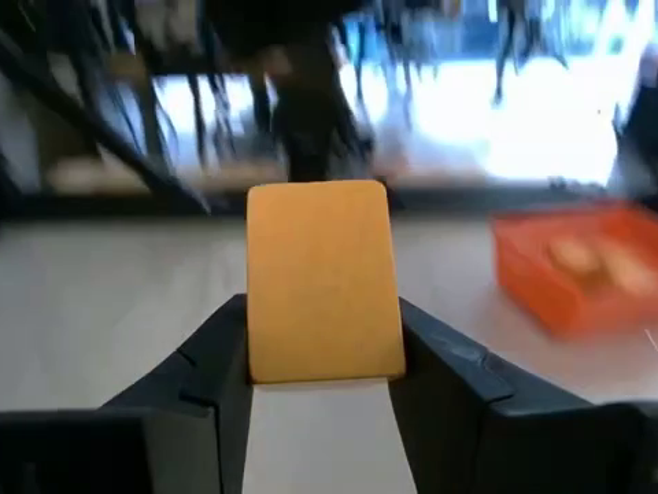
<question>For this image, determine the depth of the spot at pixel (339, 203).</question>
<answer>The spot at pixel (339, 203) sits about 10.2cm away.</answer>
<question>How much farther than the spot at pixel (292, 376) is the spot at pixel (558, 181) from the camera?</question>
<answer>That's about 51.9cm.</answer>
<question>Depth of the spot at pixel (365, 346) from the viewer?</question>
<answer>About 9.2cm.</answer>
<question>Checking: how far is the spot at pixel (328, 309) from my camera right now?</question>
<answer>Approximately 9.4cm.</answer>
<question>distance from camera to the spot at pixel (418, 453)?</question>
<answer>Its depth is about 8.6cm.</answer>
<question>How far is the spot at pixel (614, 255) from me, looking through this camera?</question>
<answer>I'd estimate 43.4cm.</answer>
